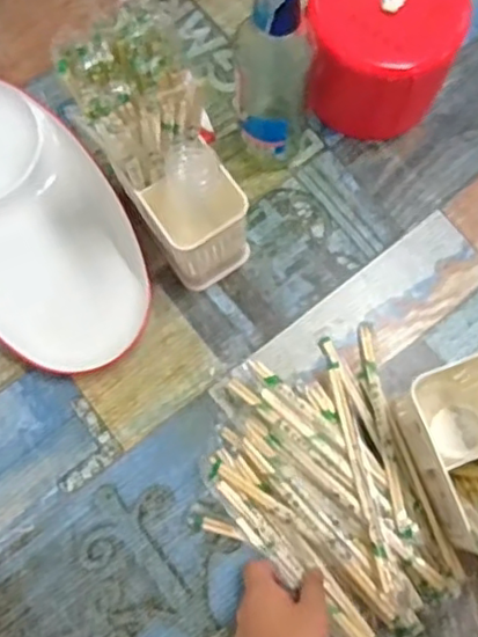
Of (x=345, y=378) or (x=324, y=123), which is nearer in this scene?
(x=345, y=378)

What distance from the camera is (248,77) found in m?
0.649

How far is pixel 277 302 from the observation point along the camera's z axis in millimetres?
729

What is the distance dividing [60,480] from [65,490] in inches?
0.42

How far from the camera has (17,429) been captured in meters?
0.706

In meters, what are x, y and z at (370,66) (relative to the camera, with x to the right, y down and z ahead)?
(0.120, -0.229, 0.658)

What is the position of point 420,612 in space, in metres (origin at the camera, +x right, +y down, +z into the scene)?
(0.158, 0.254, 0.640)

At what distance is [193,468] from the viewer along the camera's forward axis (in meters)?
0.690

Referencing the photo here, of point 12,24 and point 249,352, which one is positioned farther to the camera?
point 12,24

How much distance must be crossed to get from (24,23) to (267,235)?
0.369 meters

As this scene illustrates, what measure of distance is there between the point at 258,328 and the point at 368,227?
154 millimetres

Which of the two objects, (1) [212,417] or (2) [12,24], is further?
(2) [12,24]

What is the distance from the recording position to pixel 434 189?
753mm

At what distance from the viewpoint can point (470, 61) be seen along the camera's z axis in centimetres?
78.7

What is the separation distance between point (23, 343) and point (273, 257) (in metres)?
0.256

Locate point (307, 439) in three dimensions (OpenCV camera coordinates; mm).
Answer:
(61, 108, 659)

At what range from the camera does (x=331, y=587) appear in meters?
0.646

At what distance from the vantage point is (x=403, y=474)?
0.650 metres

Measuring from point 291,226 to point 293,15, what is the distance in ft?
0.779

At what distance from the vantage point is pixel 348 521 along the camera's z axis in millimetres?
640

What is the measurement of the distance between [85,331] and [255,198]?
21.8 cm
